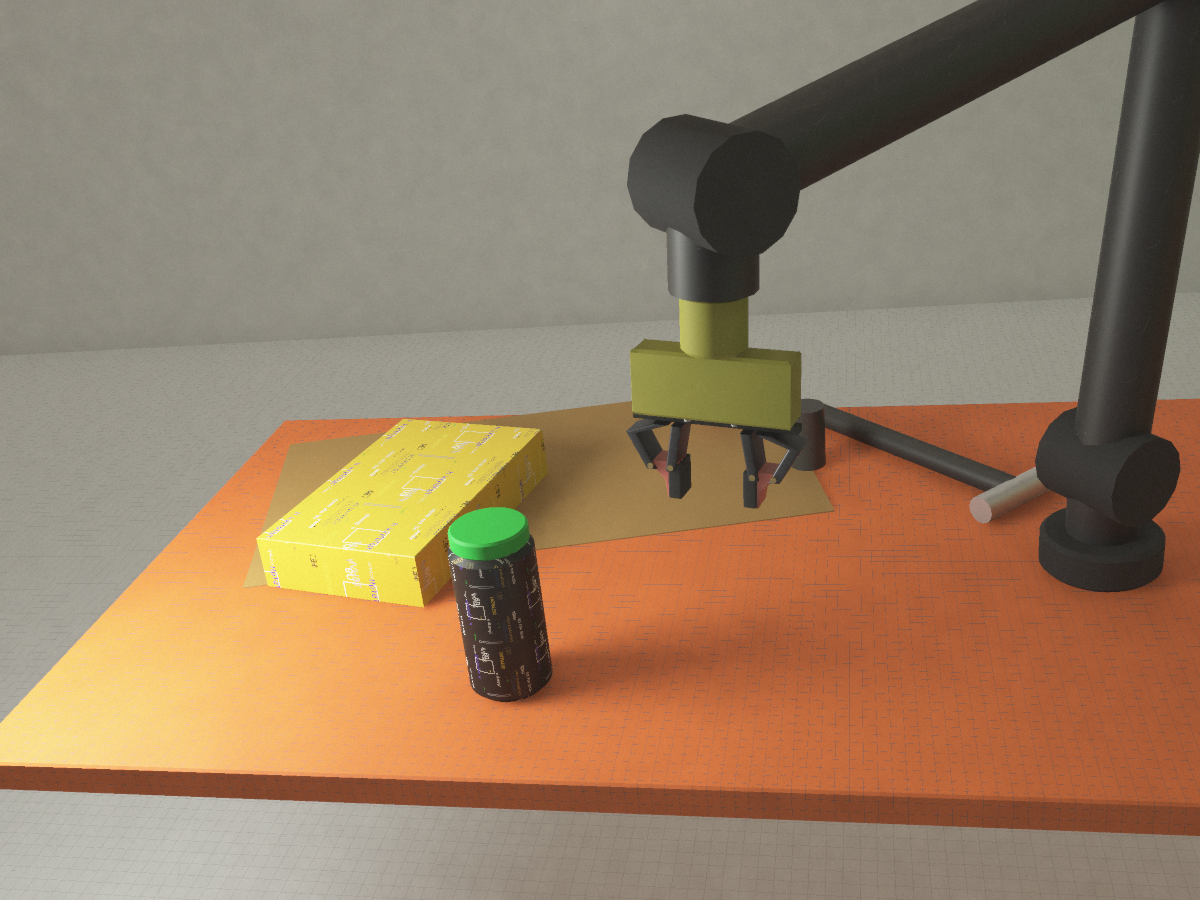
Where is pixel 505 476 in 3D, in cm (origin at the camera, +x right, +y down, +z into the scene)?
(-9.7, 2.7, 133.1)

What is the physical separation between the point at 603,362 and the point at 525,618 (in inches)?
100.44

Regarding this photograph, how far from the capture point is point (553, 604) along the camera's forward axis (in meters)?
1.180

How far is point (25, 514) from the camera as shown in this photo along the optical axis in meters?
3.032

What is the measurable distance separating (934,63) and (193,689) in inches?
30.75

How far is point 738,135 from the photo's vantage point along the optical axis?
2.563 ft

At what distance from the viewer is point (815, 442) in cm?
135.5

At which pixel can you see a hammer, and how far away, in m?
(945, 463), 1.313 m

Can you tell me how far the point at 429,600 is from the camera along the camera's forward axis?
3.949ft

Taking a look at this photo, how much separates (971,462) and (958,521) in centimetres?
8.2

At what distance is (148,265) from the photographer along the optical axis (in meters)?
3.941

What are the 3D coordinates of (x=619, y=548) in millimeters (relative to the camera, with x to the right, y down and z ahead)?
(19, 96, 1262)

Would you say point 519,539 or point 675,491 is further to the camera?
point 519,539

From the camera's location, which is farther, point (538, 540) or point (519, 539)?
point (538, 540)

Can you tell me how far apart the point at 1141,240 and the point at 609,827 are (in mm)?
1182

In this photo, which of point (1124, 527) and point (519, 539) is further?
point (1124, 527)

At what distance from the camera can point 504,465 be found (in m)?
1.330

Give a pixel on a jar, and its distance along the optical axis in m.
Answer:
(499, 603), 1.005 m

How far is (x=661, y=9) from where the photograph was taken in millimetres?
3426
